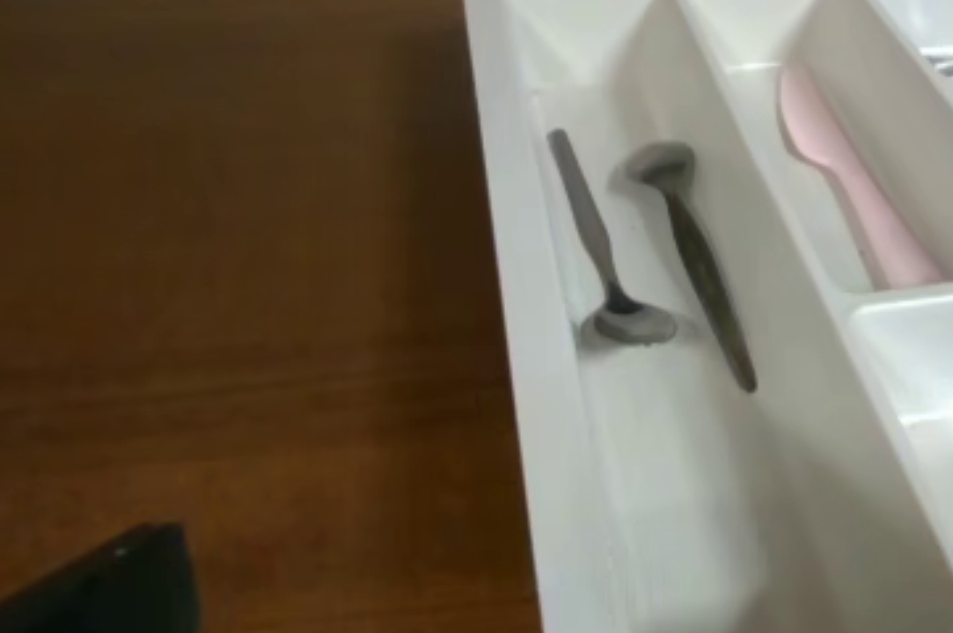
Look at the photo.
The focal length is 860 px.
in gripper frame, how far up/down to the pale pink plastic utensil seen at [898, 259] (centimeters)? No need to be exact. 7 cm down
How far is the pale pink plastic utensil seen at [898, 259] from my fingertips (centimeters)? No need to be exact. ~26 cm
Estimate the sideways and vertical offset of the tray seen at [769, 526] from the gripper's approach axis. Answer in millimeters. 48 mm to the right, 106 mm down
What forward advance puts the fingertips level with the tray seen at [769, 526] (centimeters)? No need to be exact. ~12 cm
